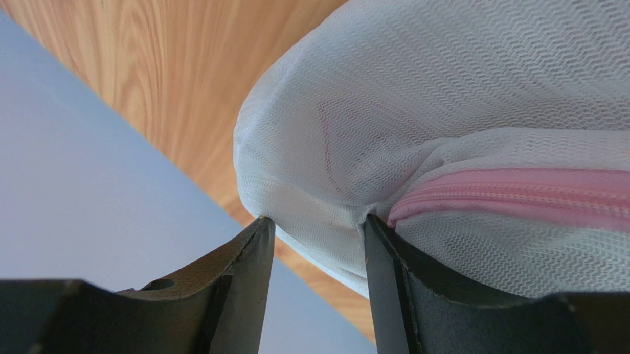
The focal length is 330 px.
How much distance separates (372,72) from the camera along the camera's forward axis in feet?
0.349

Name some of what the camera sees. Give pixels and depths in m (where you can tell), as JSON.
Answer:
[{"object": "round white mesh bag", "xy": [451, 93]}, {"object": "pink zipper", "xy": [527, 197], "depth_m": 0.081}]

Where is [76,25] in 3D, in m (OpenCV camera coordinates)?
(-0.156, -0.099, 0.220)

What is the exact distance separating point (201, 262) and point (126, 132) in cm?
31.3

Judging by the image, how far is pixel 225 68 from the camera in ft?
0.534

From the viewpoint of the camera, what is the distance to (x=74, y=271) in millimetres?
292

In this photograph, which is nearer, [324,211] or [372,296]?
[372,296]

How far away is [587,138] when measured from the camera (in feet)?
0.265

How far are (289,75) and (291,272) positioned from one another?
10.70 inches

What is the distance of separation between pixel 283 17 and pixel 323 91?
1.32 inches

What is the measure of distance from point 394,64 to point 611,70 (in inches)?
2.09

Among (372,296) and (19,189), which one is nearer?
(372,296)

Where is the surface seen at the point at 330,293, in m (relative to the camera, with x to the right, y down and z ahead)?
(0.016, 0.119, 0.334)

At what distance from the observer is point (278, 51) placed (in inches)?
5.34

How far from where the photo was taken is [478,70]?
0.092 metres

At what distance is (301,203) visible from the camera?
0.142 metres

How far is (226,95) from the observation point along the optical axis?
17.8 centimetres

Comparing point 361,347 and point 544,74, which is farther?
point 361,347
